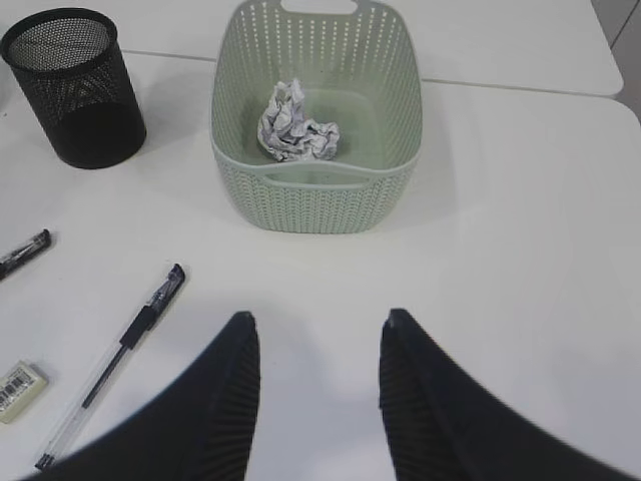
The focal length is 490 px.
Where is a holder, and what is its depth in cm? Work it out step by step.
Pixel: (75, 84)
Edge pixels: (34, 112), (123, 61)
Size in the image = sqrt((123 - 34)**2 + (112 - 61)**2) = 103 px
Actual size ~ 8.0 cm
Depth = focal length * actual size / size in the image = 490 * 8.0 / 103 = 38.1 cm
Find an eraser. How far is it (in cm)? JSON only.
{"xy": [18, 389], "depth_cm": 31.0}
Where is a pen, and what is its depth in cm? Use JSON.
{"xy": [111, 366], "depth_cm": 32.7}
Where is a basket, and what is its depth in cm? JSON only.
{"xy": [317, 191], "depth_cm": 33.3}
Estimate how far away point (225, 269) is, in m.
0.38
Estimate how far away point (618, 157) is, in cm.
46.2
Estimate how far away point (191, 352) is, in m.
0.34
